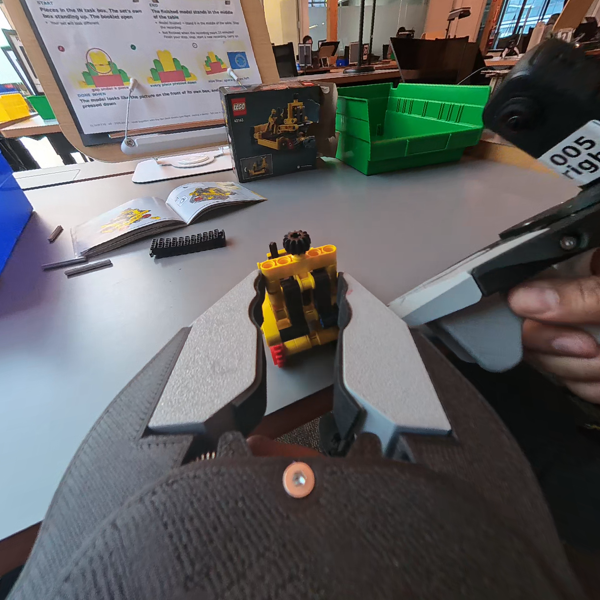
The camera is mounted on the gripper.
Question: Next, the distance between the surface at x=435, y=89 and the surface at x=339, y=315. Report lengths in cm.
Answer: 59.7

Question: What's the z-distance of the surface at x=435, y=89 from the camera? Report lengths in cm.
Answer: 48.3

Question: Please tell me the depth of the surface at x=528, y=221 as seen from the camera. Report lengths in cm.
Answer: 15.7

